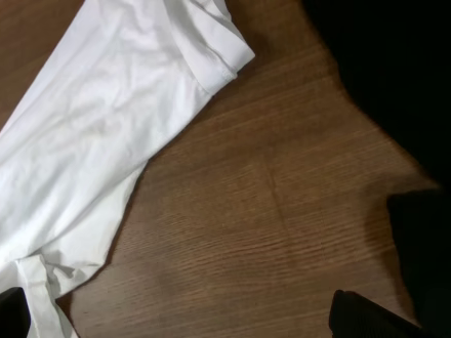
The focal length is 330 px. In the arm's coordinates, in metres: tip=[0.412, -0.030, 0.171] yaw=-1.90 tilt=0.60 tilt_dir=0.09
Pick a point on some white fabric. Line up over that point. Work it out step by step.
White fabric: at (150, 54)
Spot straight below the gripper: (247, 251)
Gap right in the picture ≈ -0.083 m
Gap up in the picture ≈ 0.171 m
Picture right, in the arm's axes = (cos(yaw), sin(yaw)) = (cos(-1.90), sin(-1.90)) = (-0.323, -0.946)
Picture up, in the arm's axes = (-sin(yaw), cos(yaw)) = (0.946, -0.323)
Move = gap right · picture right + gap up · picture up = -0.083 · (-0.323, -0.946) + 0.171 · (0.946, -0.323) = (0.189, 0.023) m
Goal = tip + move = (0.412, -0.030) + (0.189, 0.023) = (0.601, -0.007) m
Length of the move = √(0.189² + 0.023²) = 0.190 m
Already lined up (within 0.02 m)? 0.190 ≥ 0.02, so no
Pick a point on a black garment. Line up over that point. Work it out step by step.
Black garment: at (425, 55)
Spot straight below the gripper: (247, 251)
Gap right in the picture ≈ 0.132 m
Gap up in the picture ≈ 0.146 m
Picture right, in the arm's axes = (cos(yaw), sin(yaw)) = (cos(-1.90), sin(-1.90)) = (-0.323, -0.946)
Picture up, in the arm's axes = (-sin(yaw), cos(yaw)) = (0.946, -0.323)
Move = gap right · picture right + gap up · picture up = 0.132 · (-0.323, -0.946) + 0.146 · (0.946, -0.323) = (0.095, -0.172) m
Goal = tip + move = (0.412, -0.030) + (0.095, -0.172) = (0.507, -0.202) m
Length of the move = √(0.095² + (-0.172)²) = 0.196 m
Already lined up (within 0.02 m)? 0.196 ≥ 0.02, so no
